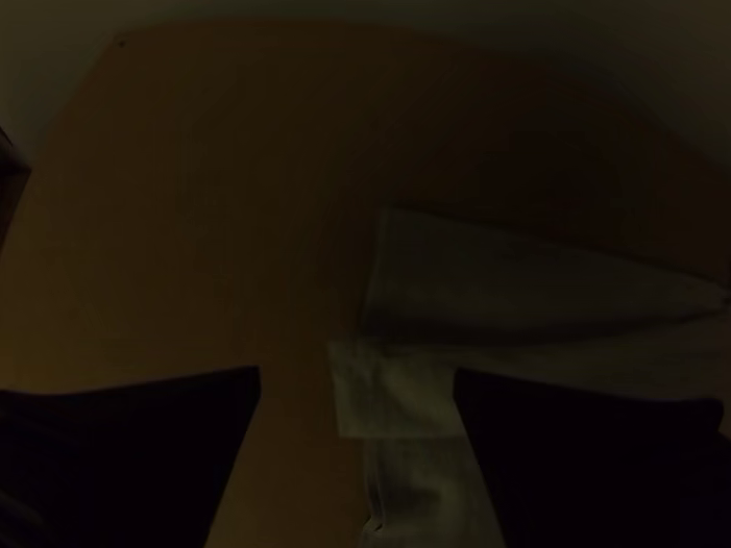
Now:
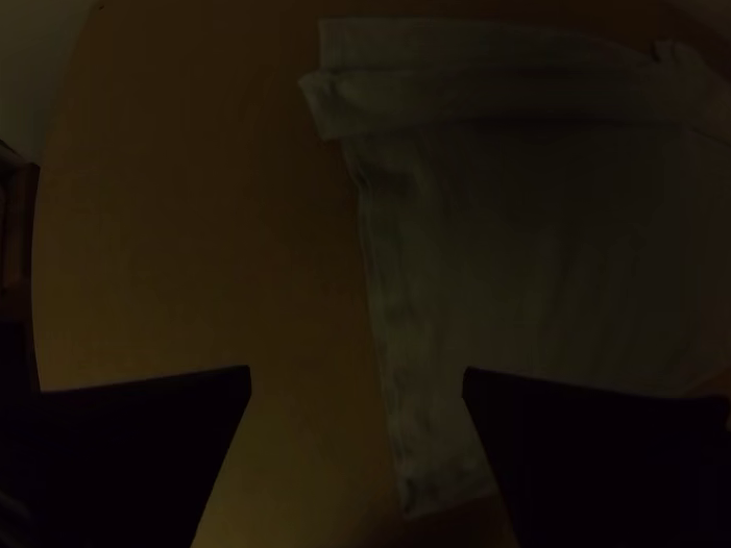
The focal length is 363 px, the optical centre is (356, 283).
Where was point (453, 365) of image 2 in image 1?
out of view
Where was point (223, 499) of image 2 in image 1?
out of view
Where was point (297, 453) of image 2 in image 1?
out of view
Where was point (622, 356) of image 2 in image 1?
out of view
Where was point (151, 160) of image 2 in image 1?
[112, 356]
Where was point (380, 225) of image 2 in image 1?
out of view
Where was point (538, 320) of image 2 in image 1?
out of view
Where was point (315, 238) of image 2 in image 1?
[303, 545]
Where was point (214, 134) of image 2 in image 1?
[196, 359]
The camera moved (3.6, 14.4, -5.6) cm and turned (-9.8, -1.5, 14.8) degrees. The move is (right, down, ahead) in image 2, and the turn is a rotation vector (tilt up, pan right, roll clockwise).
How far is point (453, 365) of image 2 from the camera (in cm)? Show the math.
Same point in image 1: out of view, so can't triangulate
Depth by eye: about 22.2 cm
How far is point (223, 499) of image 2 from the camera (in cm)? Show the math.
Same point in image 1: out of view, so can't triangulate
Depth by eye: about 20.5 cm
